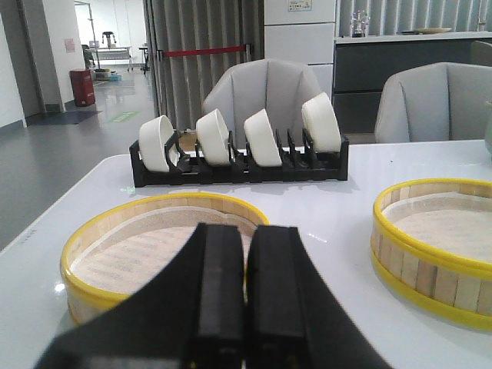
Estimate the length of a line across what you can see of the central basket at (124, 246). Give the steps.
Real size ≈ 22.0 cm
Opposite edges: (64, 280), (245, 202)
Apparent size = √((245 - 64)² + (280 - 202)²) = 197 px
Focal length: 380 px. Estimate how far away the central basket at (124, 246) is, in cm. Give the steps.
Distance from the camera = focal length · real size / apparent size = 380 · 22.0 / 197 = 42.4 cm
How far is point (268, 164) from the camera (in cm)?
71.6
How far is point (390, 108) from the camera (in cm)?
103.2
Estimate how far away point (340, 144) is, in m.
0.699
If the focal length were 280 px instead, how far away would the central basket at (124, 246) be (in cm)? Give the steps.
Distance from the camera = focal length · real size / apparent size = 280 · 22.0 / 197 = 31.3 cm
